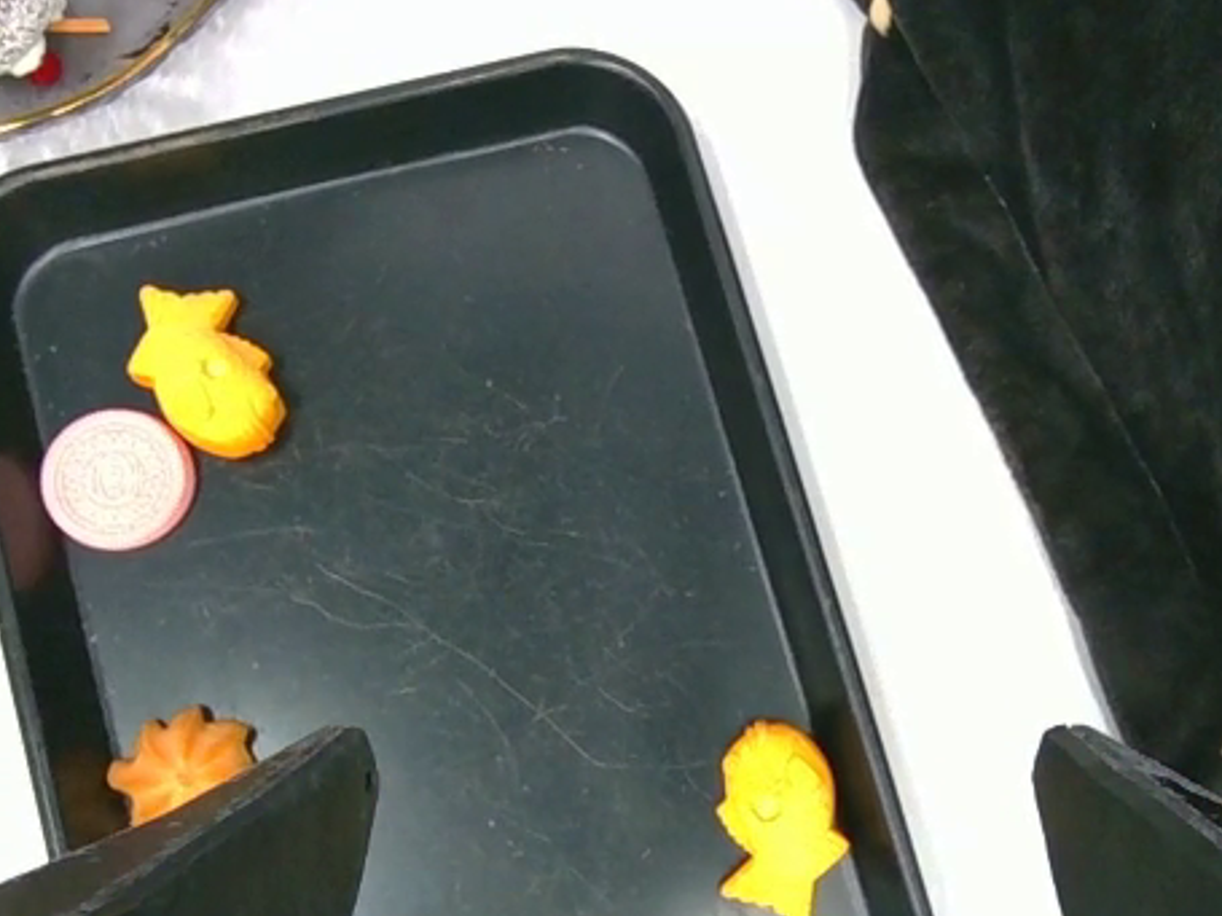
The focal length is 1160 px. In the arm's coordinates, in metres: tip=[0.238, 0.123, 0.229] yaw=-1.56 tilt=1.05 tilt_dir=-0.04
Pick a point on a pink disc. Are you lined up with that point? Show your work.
Pink disc: at (114, 471)
Where the gripper would land if lowered straight down: (658, 784)
Gap right in the image ≈ -0.171 m
Gap up in the image ≈ 0.097 m
Image right, in the arm's axes = (cos(yaw), sin(yaw)) = (cos(-1.56), sin(-1.56)) = (0.011, -1.000)
Image up, in the arm's axes = (-sin(yaw), cos(yaw)) = (1.000, 0.011)
Move = gap right × image right + gap up × image up = -0.171 × (0.011, -1.000) + 0.097 × (1.000, 0.011) = (0.095, 0.172) m
Goal = tip + move = (0.238, 0.123) + (0.095, 0.172) = (0.333, 0.295) m
Distance to move = √(0.095² + 0.172²) = 0.196 m
Lined up (within 0.02 m)? 0.196 ≥ 0.02, so no
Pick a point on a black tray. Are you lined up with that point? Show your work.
Black tray: at (503, 573)
Where the gripper would land if lowered straight down: (658, 784)
Gap right in the image ≈ -0.050 m
Gap up in the image ≈ 0.067 m
Image right, in the arm's axes = (cos(yaw), sin(yaw)) = (cos(-1.56), sin(-1.56)) = (0.011, -1.000)
Image up, in the arm's axes = (-sin(yaw), cos(yaw)) = (1.000, 0.011)
Move = gap right × image right + gap up × image up = -0.050 × (0.011, -1.000) + 0.067 × (1.000, 0.011) = (0.066, 0.051) m
Goal = tip + move = (0.238, 0.123) + (0.066, 0.051) = (0.304, 0.174) m
Distance to move = √(0.066² + 0.051²) = 0.083 m
Lined up (within 0.02 m)? 0.083 ≥ 0.02, so no
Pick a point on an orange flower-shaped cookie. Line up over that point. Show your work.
Orange flower-shaped cookie: at (194, 748)
Where the gripper would land if lowered straight down: (658, 784)
Gap right in the image ≈ -0.141 m
Gap up in the image ≈ 0.011 m
Image right, in the arm's axes = (cos(yaw), sin(yaw)) = (cos(-1.56), sin(-1.56)) = (0.011, -1.000)
Image up, in the arm's axes = (-sin(yaw), cos(yaw)) = (1.000, 0.011)
Move = gap right × image right + gap up × image up = -0.141 × (0.011, -1.000) + 0.011 × (1.000, 0.011) = (0.009, 0.141) m
Goal = tip + move = (0.238, 0.123) + (0.009, 0.141) = (0.247, 0.264) m
Distance to move = √(0.009² + 0.141²) = 0.141 m
Lined up before the move (within 0.02 m)? 0.141 ≥ 0.02, so no
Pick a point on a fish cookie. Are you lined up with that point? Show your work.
Fish cookie: at (780, 807)
Where the gripper would land if lowered straight down: (658, 784)
Gap right in the image ≈ 0.037 m
Gap up in the image ≈ -0.007 m
Image right, in the arm's axes = (cos(yaw), sin(yaw)) = (cos(-1.56), sin(-1.56)) = (0.011, -1.000)
Image up, in the arm's axes = (-sin(yaw), cos(yaw)) = (1.000, 0.011)
Move = gap right × image right + gap up × image up = 0.037 × (0.011, -1.000) + (-0.007) × (1.000, 0.011) = (-0.007, -0.037) m
Goal = tip + move = (0.238, 0.123) + (-0.007, -0.037) = (0.231, 0.086) m
Distance to move = √((-0.007)² + (-0.037)²) = 0.038 m
Lined up (within 0.02 m)? 0.038 ≥ 0.02, so no
